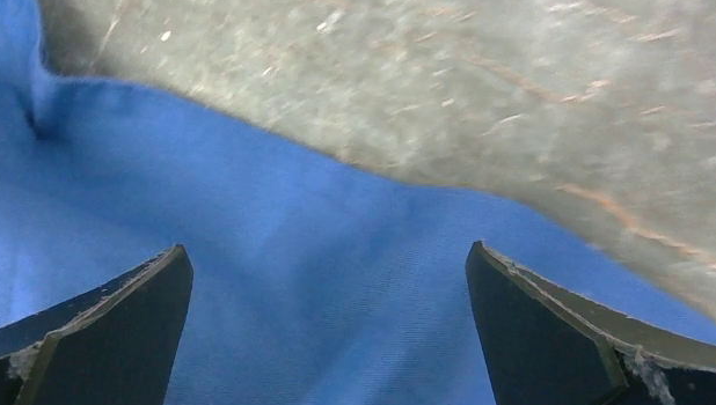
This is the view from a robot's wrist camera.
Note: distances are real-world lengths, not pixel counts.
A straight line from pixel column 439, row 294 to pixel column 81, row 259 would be 5.5 inches long.
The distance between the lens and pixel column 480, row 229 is 7.6 inches.
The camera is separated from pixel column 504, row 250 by 7.5 inches.
